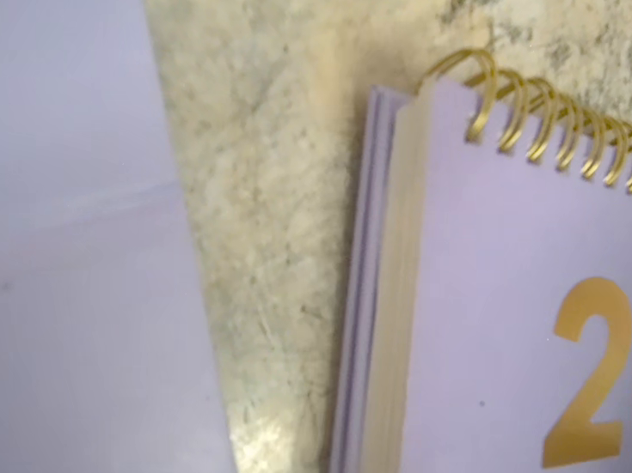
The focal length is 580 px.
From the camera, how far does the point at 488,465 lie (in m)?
0.098

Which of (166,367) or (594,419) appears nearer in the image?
(166,367)

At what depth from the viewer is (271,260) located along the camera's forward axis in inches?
3.53

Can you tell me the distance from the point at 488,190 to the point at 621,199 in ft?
0.131

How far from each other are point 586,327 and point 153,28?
0.092 meters

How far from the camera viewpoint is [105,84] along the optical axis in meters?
0.075

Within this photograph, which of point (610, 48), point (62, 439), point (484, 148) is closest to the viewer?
point (62, 439)

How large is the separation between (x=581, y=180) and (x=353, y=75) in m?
0.048

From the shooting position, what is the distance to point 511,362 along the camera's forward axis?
101 millimetres

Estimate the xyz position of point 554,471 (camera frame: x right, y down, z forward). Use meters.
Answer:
(0.046, 0.043, 0.109)

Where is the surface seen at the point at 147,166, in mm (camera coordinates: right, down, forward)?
(-22, -8, 77)

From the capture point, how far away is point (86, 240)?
0.072 meters

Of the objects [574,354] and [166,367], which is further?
[574,354]

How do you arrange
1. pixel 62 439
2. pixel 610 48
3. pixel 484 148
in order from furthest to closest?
pixel 610 48, pixel 484 148, pixel 62 439

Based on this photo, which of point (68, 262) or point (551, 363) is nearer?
point (68, 262)

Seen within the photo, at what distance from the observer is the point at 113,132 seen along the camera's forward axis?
75mm

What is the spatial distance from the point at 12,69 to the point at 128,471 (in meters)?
0.049

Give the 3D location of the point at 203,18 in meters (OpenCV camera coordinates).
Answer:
(-0.016, -0.028, 0.083)

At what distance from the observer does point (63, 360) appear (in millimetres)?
71

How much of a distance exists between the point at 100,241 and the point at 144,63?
0.89 inches

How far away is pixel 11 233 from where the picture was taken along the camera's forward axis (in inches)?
2.67

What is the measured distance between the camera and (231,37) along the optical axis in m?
0.086
